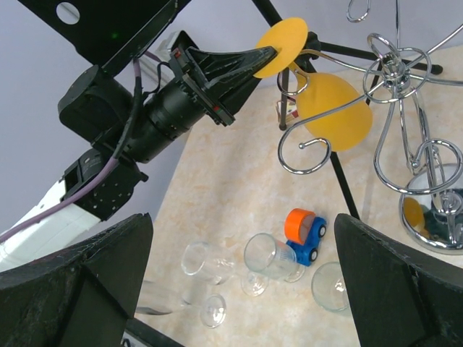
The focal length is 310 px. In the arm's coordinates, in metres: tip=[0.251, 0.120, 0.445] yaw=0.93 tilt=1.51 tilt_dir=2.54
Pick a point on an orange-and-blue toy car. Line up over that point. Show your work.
Orange-and-blue toy car: pixel (305, 225)
Going straight down, the gripper lands at: (422, 338)
Error right in the image ≈ -0.128 m
Error up in the image ≈ 0.189 m
Image right, in the arm's axes = (cos(yaw), sin(yaw)) = (cos(0.93), sin(0.93)) = (0.598, 0.802)
Image up, in the arm's axes = (-sin(yaw), cos(yaw)) = (-0.802, 0.598)
Move = error right · image right + error up · image up = -0.128 · (0.598, 0.802) + 0.189 · (-0.802, 0.598) = (-0.228, 0.010) m
New position = tip + move = (0.251, 0.120) + (-0.228, 0.010) = (0.023, 0.130) m
Length of the move = √((-0.228)² + 0.010²) = 0.228 m
Lined up before the move (within 0.02 m)? 0.228 ≥ 0.02, so no
